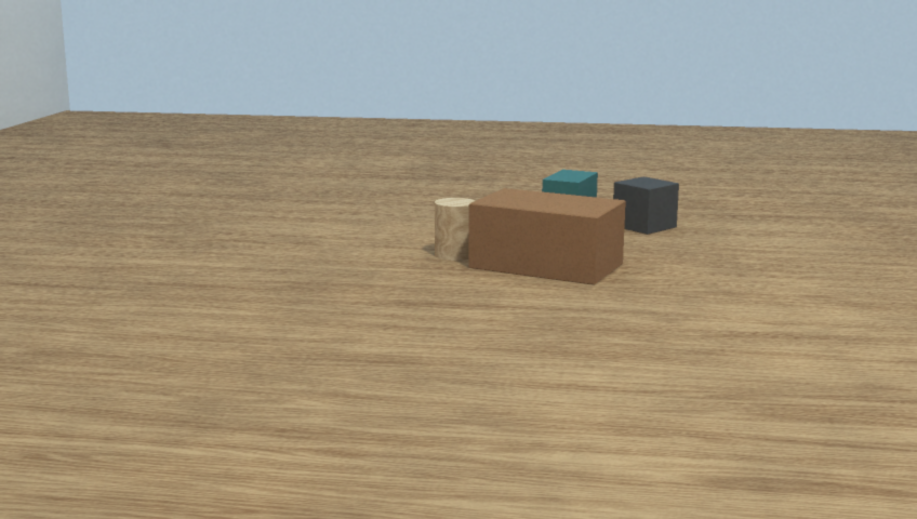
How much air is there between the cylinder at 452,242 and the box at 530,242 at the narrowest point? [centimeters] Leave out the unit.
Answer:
1.0
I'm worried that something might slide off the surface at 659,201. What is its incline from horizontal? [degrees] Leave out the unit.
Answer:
90
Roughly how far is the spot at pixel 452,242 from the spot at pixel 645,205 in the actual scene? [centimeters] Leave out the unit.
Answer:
17.5
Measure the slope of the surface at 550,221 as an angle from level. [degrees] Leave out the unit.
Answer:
90
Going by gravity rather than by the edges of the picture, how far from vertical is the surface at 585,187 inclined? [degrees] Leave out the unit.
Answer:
1
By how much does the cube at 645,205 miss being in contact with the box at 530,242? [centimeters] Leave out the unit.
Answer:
9.5
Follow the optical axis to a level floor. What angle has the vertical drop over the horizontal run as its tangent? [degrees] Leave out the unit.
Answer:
15
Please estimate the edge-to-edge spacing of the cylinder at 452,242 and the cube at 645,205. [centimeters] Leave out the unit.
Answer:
14.4
